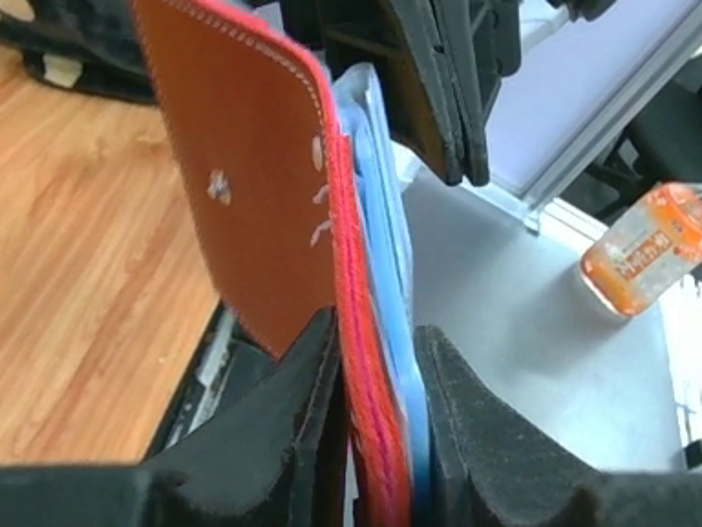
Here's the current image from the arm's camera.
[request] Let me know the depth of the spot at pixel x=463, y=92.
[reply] 18.4 cm.
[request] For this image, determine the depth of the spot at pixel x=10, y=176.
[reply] 64.2 cm.
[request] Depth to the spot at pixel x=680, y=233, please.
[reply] 83.6 cm.
